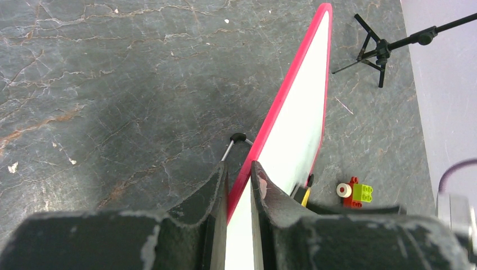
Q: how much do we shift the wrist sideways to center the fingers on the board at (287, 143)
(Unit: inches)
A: Right by 1.6 in
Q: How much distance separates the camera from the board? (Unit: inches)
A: Roughly 8.3 in
